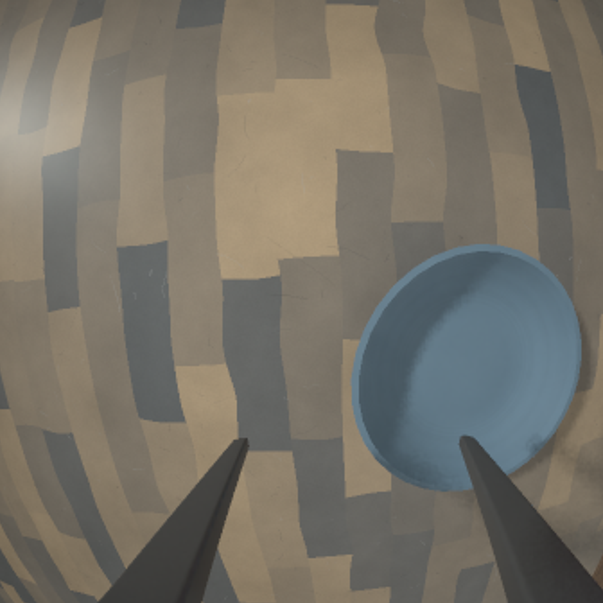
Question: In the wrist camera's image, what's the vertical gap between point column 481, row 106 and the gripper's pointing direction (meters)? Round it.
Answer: up by 0.12 meters

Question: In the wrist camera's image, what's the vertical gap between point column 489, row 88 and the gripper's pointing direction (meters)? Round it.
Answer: up by 0.13 meters

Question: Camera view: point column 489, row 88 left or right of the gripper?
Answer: right

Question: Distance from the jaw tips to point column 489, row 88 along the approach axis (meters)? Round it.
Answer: about 0.10 meters

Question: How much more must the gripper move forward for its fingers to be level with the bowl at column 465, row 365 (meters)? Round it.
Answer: about 0.06 meters

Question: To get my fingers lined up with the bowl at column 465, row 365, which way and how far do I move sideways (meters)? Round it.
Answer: right by 0.05 meters

